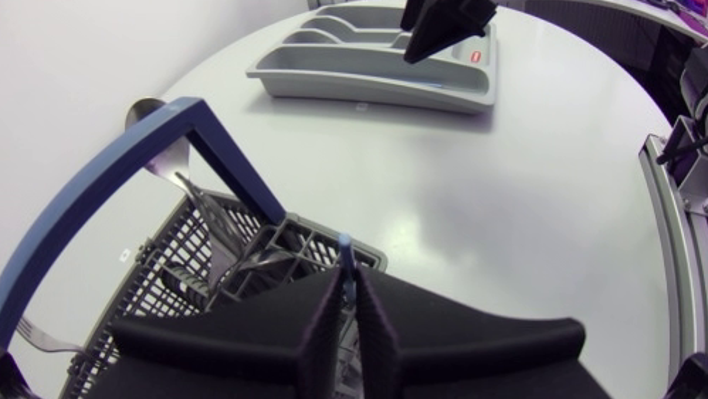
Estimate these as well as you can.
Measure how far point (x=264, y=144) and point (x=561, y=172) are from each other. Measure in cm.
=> 37.2 cm
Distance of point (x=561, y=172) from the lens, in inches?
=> 12.1 in
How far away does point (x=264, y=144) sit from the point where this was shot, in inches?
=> 16.4 in
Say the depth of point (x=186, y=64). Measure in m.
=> 0.670 m
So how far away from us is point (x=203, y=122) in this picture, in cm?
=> 11.5 cm
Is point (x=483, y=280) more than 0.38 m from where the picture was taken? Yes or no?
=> no
